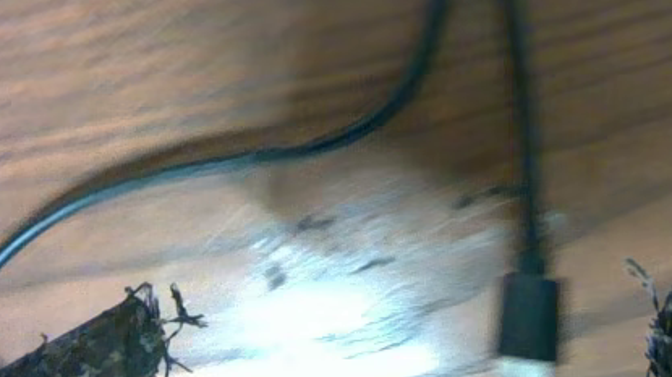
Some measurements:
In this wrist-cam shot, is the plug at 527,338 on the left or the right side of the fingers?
right
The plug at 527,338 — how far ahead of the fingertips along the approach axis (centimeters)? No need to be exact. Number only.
3
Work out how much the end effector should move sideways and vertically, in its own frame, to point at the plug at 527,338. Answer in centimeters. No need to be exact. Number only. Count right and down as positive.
[3, 3]
